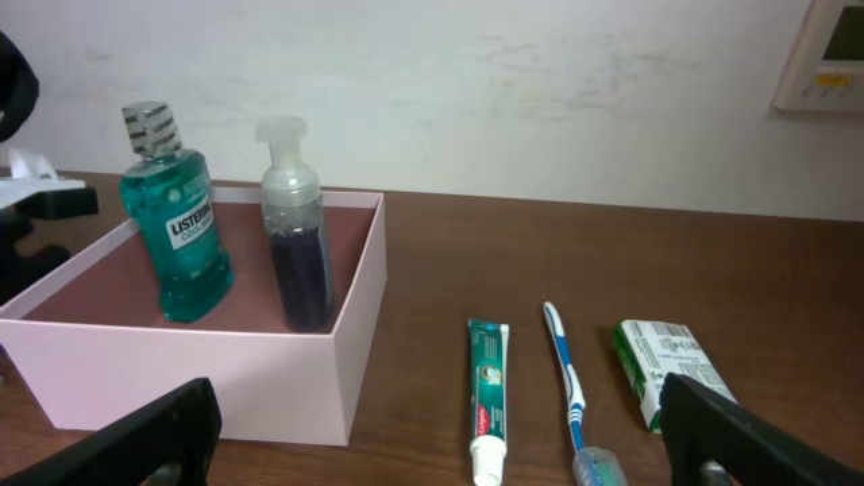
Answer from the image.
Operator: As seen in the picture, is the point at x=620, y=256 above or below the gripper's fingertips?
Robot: above
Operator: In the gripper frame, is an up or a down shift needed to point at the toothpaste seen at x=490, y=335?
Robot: down
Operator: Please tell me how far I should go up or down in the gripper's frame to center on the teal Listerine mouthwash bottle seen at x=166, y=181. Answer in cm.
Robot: down 2.2 cm
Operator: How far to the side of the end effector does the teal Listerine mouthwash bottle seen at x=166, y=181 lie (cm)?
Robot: left 19.4 cm
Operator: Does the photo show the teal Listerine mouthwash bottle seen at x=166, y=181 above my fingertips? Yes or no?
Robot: yes
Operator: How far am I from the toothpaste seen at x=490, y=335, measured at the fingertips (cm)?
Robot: 26.2 cm
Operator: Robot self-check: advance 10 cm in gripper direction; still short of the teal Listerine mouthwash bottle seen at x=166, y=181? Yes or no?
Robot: yes
